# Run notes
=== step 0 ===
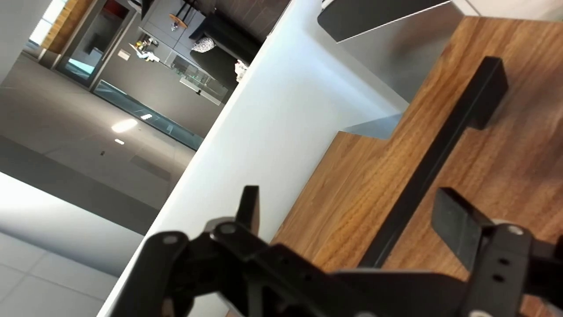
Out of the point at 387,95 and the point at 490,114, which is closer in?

The point at 490,114 is nearer.

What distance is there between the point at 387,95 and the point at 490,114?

About 49.6 centimeters apart.

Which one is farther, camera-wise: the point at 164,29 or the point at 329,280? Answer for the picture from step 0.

The point at 164,29 is the farther one.

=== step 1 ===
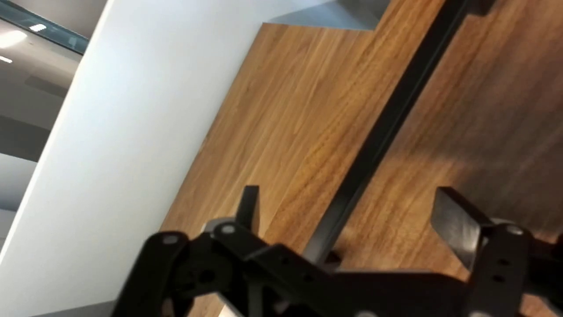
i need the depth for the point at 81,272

It's 83.2 centimeters away.

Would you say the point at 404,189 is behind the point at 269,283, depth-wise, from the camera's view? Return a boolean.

True

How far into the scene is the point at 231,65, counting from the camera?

Maybe 81.9 centimeters.

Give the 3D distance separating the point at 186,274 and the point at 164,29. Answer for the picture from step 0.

The distance is about 621.4 centimeters.

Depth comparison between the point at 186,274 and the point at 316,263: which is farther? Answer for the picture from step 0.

It would be the point at 316,263.

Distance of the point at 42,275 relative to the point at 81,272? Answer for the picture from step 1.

About 8.1 centimeters.

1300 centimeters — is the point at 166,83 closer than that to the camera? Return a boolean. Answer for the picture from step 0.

True

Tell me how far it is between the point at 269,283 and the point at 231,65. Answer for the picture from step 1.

They're about 79.1 centimeters apart.

